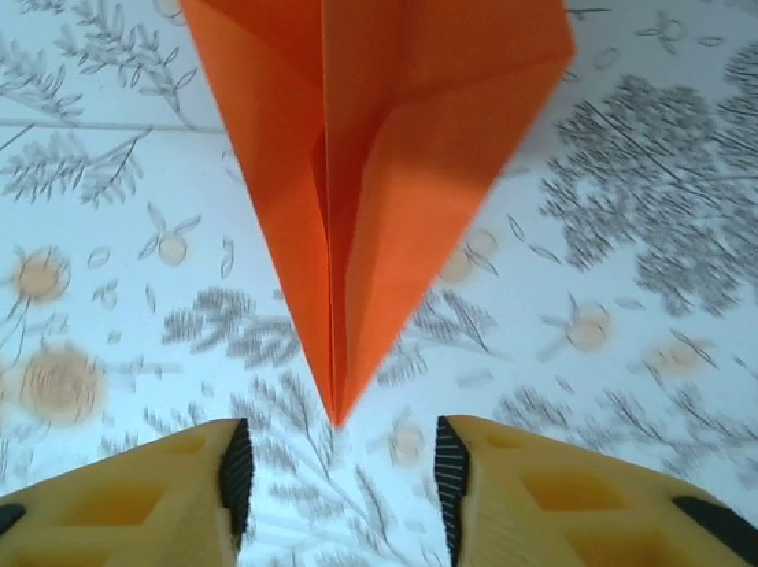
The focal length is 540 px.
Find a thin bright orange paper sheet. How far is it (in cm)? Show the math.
Location: (384, 49)
Edges: (244, 176), (566, 63)
Apparent size = √((566 - 244)² + (176 - 63)²) = 341 px
Actual size ≈ 9.0 cm
Distance = focal length × actual size / apparent size = 540 × 9.0 / 341 = 14.3 cm
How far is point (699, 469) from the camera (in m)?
0.170
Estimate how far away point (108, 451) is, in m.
0.186
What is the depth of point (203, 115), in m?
0.168
